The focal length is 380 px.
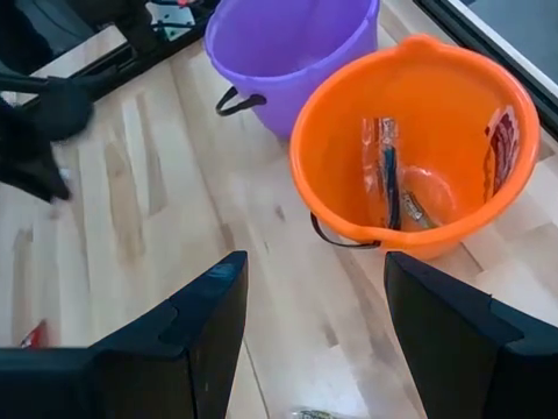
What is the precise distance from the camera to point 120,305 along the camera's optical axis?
45.0 centimetres

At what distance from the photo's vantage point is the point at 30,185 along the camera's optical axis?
38.6cm

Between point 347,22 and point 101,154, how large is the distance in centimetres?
40.3

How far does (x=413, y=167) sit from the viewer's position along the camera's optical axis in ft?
1.232

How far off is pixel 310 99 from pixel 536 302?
250mm

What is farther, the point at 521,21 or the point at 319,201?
the point at 521,21

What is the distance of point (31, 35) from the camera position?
5.736ft

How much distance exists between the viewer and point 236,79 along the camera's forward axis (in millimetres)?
347

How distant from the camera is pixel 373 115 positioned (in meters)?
0.337

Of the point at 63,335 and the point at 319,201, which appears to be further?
the point at 63,335

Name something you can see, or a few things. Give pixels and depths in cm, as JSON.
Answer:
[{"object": "orange bucket", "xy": [414, 139], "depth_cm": 35.3}, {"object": "purple bucket", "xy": [285, 47], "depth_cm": 47.3}]

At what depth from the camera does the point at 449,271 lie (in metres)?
0.339

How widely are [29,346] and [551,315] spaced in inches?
22.12

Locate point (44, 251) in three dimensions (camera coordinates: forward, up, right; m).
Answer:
(0.533, -0.059, -0.326)

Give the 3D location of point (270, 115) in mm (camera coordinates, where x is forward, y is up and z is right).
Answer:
(393, 97, -9)

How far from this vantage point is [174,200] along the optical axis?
490 mm

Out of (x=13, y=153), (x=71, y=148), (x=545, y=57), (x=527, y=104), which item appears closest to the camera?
(x=527, y=104)

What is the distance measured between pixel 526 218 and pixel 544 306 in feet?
0.259
